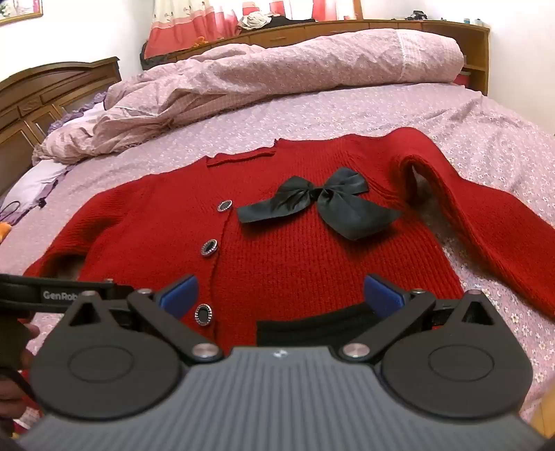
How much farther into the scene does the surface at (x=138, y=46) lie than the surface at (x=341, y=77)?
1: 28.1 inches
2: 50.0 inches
2
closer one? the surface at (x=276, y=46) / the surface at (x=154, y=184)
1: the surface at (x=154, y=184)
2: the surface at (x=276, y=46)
1
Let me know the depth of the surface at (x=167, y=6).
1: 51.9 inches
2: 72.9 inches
2
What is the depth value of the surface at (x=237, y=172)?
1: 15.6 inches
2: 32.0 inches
1
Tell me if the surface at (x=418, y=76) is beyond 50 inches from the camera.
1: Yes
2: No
2
